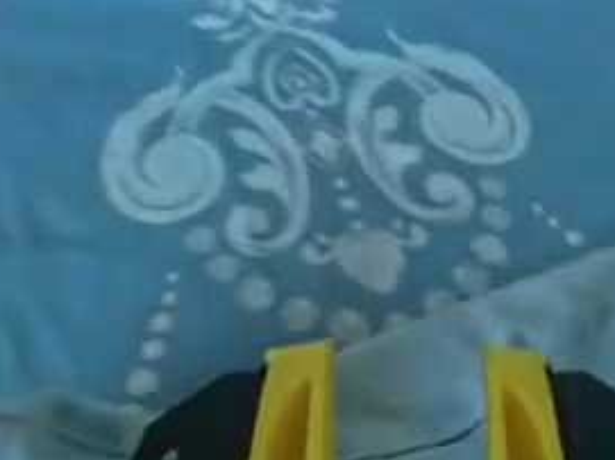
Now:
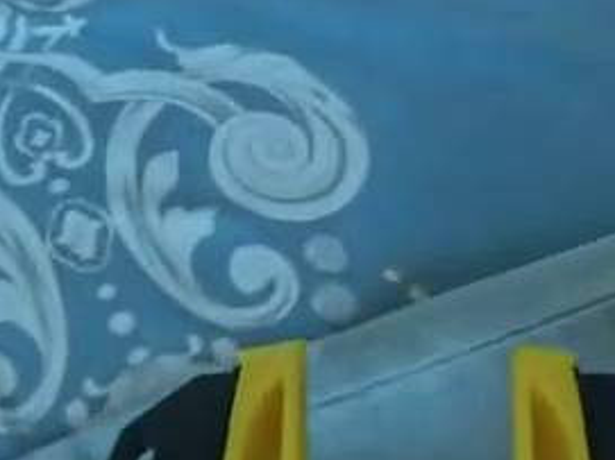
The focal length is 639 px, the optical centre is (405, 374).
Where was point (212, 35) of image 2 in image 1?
[427, 37]
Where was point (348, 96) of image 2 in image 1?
[519, 92]
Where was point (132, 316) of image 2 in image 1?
[357, 200]
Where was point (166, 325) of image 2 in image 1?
[379, 210]
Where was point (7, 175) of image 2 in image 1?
[274, 101]
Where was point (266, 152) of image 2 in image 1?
[459, 119]
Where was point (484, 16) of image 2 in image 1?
out of view
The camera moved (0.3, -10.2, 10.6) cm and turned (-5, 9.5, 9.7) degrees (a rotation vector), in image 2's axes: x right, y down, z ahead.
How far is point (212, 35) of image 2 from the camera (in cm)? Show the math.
In image 1: (427, 37)
Lens distortion: too large to triangulate
Estimated depth ≈ 30.4 cm
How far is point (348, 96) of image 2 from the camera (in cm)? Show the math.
In image 1: (519, 92)
Lens distortion: too large to triangulate
Estimated depth ≈ 30.5 cm
